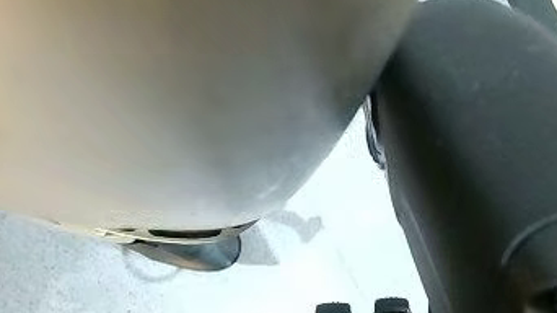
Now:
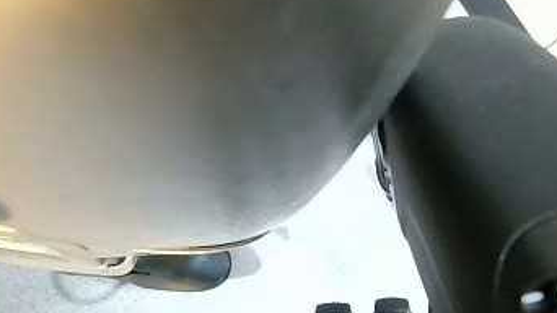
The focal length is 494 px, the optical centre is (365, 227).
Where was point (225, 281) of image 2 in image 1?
[234, 265]
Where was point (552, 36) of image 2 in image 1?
out of view
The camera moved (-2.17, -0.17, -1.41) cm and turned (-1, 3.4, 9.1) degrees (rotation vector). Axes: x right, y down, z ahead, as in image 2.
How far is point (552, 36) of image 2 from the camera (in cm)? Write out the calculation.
Same point in image 1: out of view, so can't triangulate
Depth ≈ 75.2 cm
